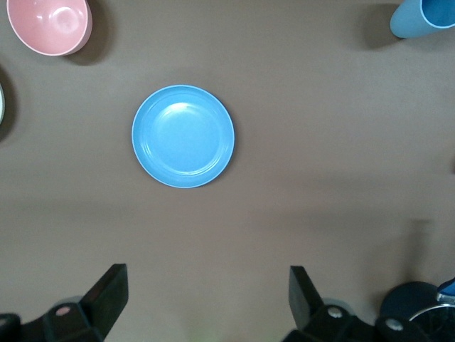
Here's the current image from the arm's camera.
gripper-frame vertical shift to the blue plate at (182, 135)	up 8.8 centimeters
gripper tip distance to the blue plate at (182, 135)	41.3 centimeters
